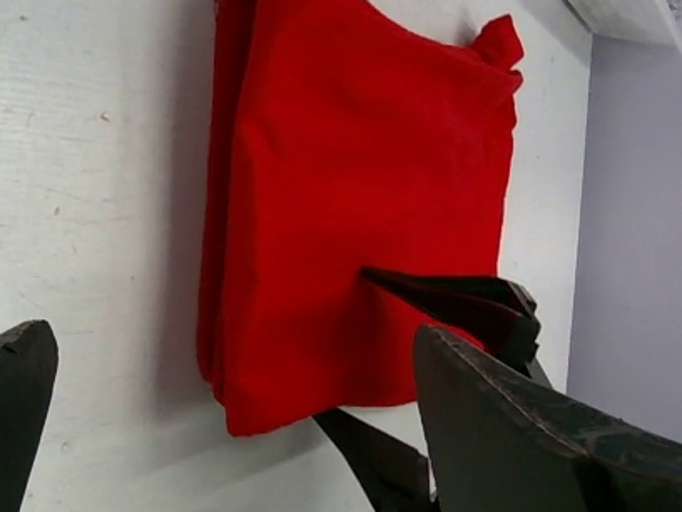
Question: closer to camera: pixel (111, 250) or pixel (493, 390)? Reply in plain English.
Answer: Of pixel (111, 250) and pixel (493, 390), nearest the camera position is pixel (493, 390).

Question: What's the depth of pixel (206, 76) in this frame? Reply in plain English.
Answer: Pixel (206, 76) sits 30.2 centimetres from the camera.

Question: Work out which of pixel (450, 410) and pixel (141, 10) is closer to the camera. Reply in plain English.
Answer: Checking pixel (450, 410) against pixel (141, 10), the one with less depth is pixel (450, 410).

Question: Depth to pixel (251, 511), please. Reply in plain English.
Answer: The range from the camera to pixel (251, 511) is 35.7 centimetres.

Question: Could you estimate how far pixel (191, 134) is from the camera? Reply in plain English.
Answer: The z-distance from the camera to pixel (191, 134) is 29.6 centimetres.

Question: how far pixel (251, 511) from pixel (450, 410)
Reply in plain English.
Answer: The vector from pixel (251, 511) to pixel (450, 410) has a length of 26.7 centimetres.

